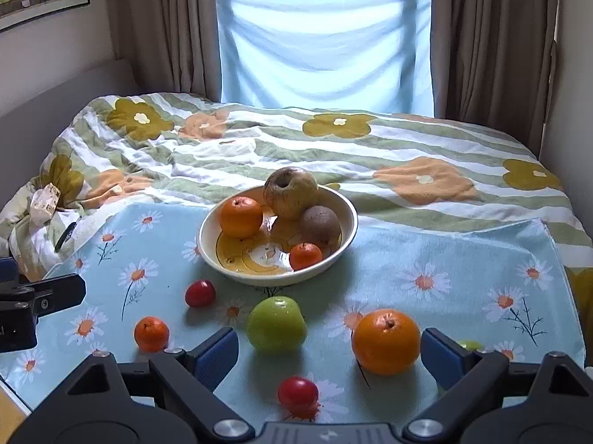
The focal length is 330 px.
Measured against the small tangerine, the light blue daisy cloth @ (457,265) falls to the right in the image.
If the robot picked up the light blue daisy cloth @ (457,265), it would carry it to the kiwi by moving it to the left in the frame.
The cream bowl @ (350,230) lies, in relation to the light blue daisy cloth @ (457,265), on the left side of it in the image.
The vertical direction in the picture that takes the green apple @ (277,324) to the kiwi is up.
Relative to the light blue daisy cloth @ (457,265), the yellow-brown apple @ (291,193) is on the left in the image.
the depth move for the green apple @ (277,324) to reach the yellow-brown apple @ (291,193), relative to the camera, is farther
